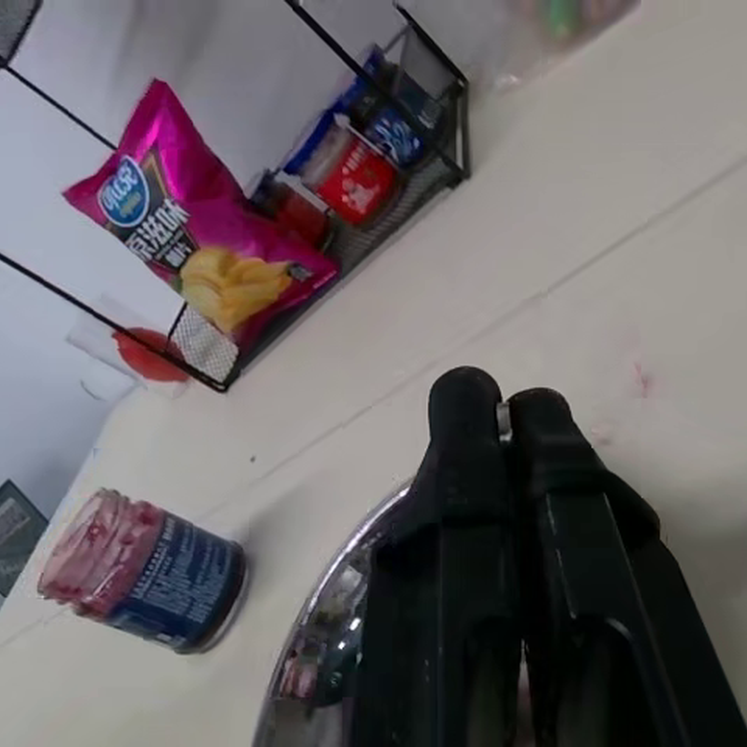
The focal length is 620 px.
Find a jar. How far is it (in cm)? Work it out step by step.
Position in the image: (139, 571)
Endpoints: (62, 536), (232, 613)
Size in pixels = √((232 − 62)² + (613 − 536)²) = 187 px
Physical size ≈ 8.9 cm
Depth = focal length × physical size / size in pixels = 620 × 8.9 / 187 = 29.5 cm
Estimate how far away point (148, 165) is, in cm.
43.5
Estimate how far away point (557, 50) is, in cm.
39.7
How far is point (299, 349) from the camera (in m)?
0.458
